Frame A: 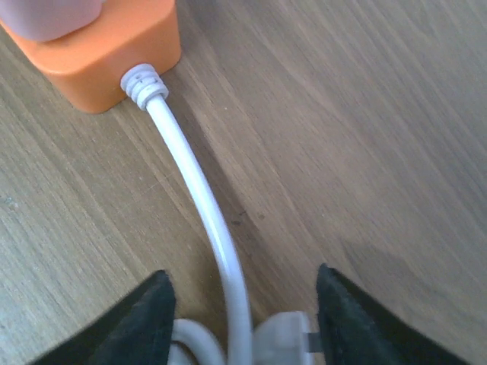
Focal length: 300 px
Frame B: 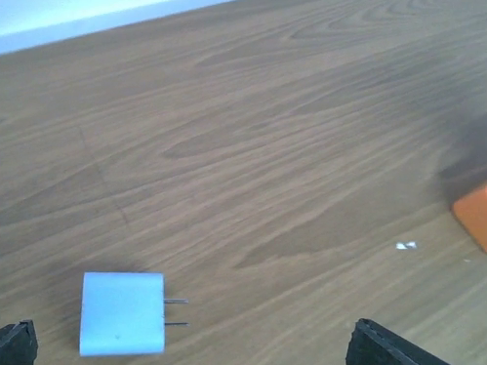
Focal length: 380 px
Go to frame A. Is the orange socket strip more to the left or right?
Left.
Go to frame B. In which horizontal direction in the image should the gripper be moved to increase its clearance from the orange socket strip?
Left.
